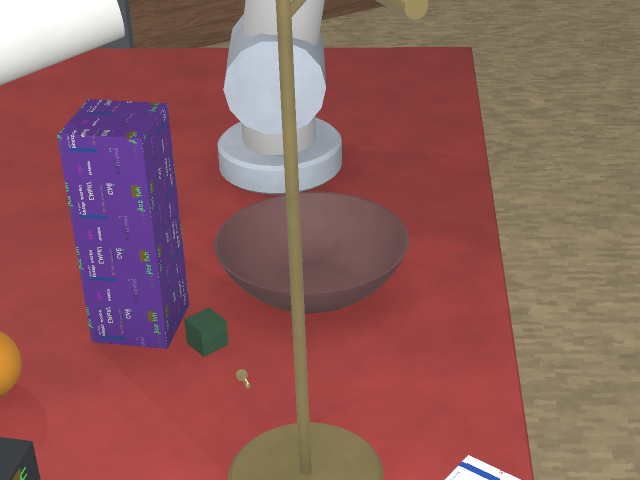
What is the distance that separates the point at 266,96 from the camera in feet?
3.833

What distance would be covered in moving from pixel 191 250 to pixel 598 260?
1369 mm

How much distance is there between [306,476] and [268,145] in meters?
0.480

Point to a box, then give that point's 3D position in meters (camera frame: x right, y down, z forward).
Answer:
[126,221], at (-0.159, -0.015, 0.924)

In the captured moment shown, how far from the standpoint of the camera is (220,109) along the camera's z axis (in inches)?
55.52

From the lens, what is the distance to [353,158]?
1.287 m

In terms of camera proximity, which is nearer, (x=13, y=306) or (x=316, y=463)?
(x=316, y=463)

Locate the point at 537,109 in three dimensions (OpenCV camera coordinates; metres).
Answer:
(0.565, -0.339, 2.925)

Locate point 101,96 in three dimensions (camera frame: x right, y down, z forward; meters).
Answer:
(-0.282, -0.185, 1.455)

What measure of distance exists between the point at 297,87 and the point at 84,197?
0.321 m

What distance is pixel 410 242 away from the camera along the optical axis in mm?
1128

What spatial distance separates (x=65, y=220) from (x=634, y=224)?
155.5 cm

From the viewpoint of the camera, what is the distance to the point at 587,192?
2.546m

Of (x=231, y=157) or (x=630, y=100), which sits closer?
(x=231, y=157)

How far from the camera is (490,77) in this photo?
3109 mm

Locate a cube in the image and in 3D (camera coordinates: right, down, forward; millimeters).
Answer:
(206, 331), at (-97, 79, 967)

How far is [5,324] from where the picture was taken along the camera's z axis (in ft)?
3.370

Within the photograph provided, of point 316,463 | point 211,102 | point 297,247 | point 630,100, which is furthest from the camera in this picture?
point 630,100

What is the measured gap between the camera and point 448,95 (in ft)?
4.679
